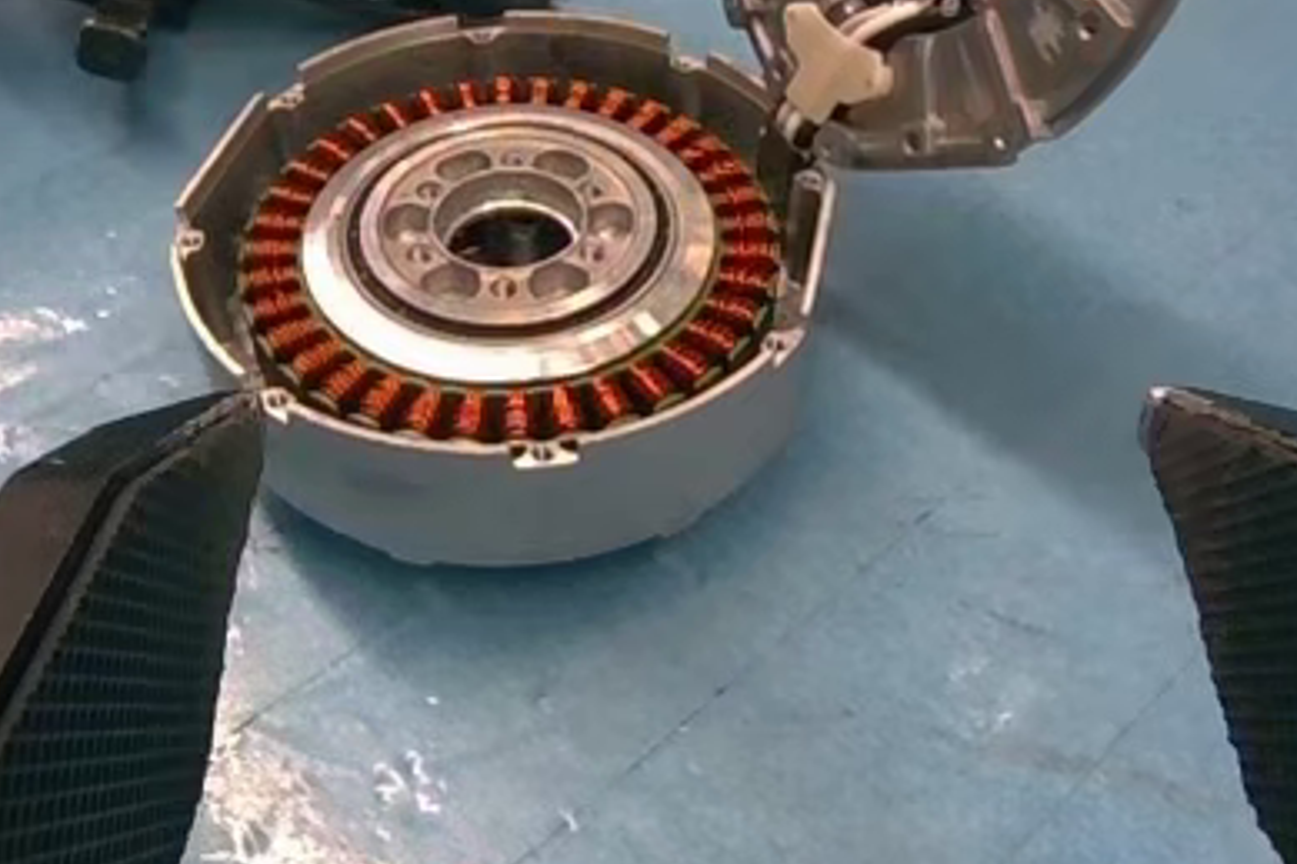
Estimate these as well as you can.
sensor-to-copper-wound silver motor housing @ [561, 492] distance:
7 inches
grip width for the copper-wound silver motor housing @ [561, 492]:
4 inches
